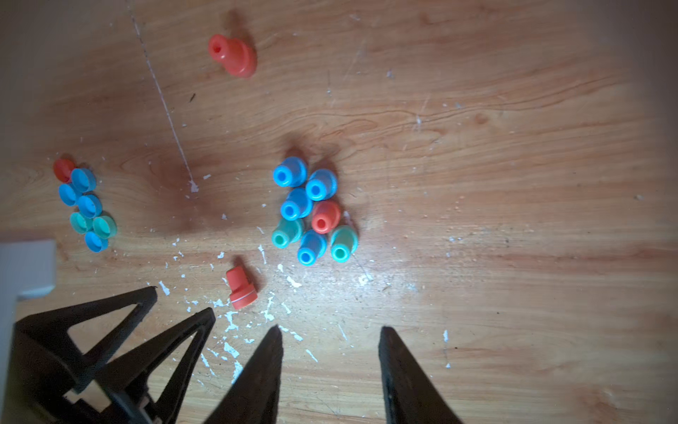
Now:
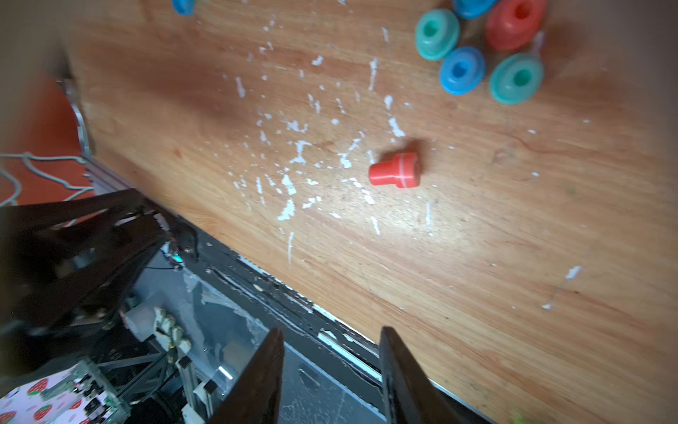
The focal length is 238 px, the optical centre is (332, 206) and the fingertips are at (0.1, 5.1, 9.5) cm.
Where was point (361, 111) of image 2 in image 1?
[265, 278]
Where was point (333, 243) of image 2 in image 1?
[287, 384]
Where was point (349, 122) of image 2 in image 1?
[260, 287]
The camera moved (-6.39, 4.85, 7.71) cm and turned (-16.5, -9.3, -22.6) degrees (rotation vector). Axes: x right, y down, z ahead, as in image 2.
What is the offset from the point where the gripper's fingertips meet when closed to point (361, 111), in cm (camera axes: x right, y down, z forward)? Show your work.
In image 1: (265, 278)
Lens distortion: small, but non-square pixels can throw off triangulation
Depth by eye: about 20.6 cm
Right of the camera: about 2.6 cm
Down from the camera: about -7.7 cm
Offset = (right, down, depth) - fingertips = (2.6, -7.7, 20.6) - (0.1, 5.1, 9.5) = (2.5, -12.8, 11.1) cm
If I closed now, would that point be between the fingertips? no
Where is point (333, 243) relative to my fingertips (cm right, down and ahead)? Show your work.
In image 1: (287, 384)
Lens distortion: small, but non-square pixels can throw off triangulation
Depth by eye: about 27.3 cm
Right of the camera: about 0.2 cm
Down from the camera: about 3.9 cm
Offset = (right, down, depth) - fingertips = (0.2, 3.9, 27.3) - (0.1, 5.1, 9.5) = (0.1, -1.2, 17.8) cm
If I closed now, would that point be between the fingertips? no
